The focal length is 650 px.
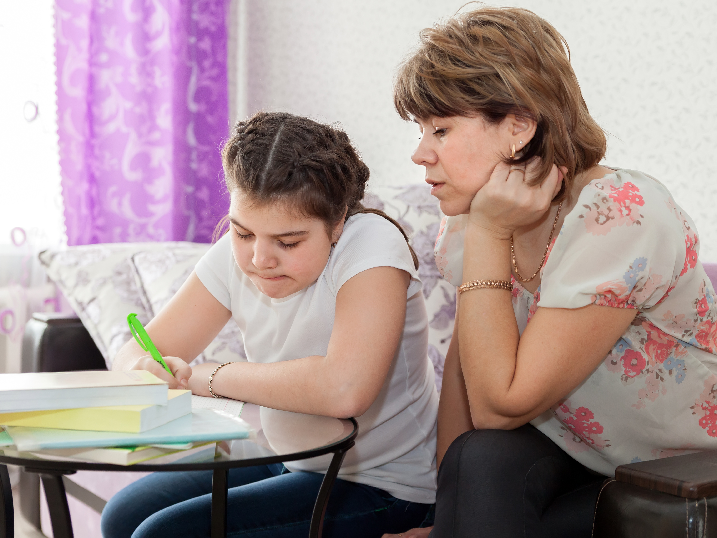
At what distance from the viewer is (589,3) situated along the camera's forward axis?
1.71 metres

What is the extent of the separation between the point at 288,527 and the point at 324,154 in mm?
568

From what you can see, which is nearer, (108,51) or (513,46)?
(513,46)

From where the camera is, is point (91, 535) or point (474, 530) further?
point (91, 535)

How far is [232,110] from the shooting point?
2971mm

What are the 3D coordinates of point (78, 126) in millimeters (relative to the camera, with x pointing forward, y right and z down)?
(2352, -1005, -511)

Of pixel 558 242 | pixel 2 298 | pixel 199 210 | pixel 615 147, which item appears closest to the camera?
pixel 558 242

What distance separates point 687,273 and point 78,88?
2.16 m

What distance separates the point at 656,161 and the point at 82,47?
1957mm

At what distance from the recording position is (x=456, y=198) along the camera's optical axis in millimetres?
1004

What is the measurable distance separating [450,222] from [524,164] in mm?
238

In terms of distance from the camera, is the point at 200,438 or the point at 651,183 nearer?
the point at 200,438

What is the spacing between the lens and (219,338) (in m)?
1.71

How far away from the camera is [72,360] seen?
1.78 metres

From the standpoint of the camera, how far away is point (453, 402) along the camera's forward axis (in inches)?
44.1

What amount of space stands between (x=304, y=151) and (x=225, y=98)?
6.47 feet

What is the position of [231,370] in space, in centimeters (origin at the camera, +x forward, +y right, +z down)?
(103, -20, 16)

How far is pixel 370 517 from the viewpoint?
99cm

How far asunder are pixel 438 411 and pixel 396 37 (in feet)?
5.11

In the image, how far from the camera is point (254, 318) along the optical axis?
1.17m

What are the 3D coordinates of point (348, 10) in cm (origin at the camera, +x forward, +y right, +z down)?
(249, -4, -99)

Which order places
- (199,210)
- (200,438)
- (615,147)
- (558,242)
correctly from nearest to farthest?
1. (200,438)
2. (558,242)
3. (615,147)
4. (199,210)

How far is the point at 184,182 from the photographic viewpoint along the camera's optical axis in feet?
8.73
